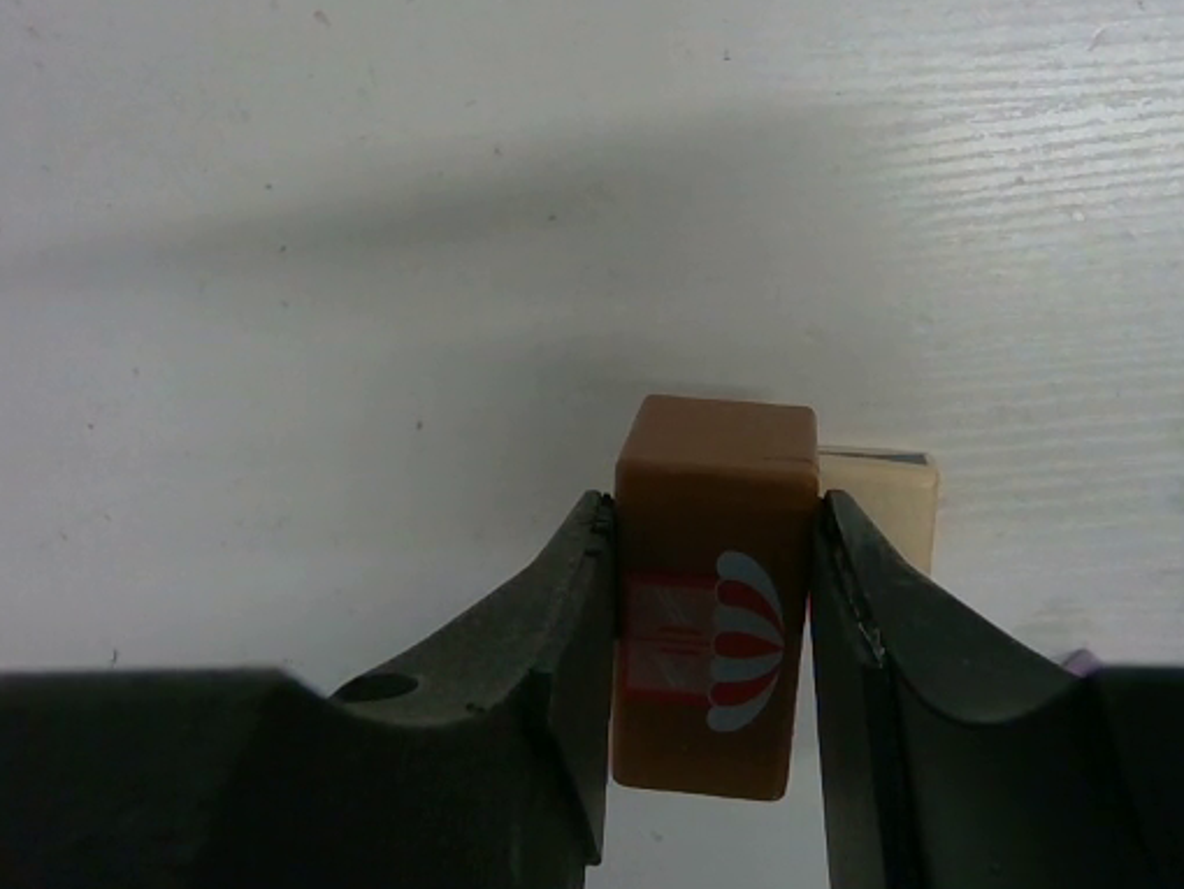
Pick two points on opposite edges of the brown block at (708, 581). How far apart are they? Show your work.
Real span ≈ 6.2 cm
Opposite edges: (691, 791), (724, 402)
Apparent span = √((724 - 691)² + (791 - 402)²) = 390 px
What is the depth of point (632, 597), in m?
0.133
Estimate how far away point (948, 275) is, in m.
0.174
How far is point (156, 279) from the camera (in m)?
0.193
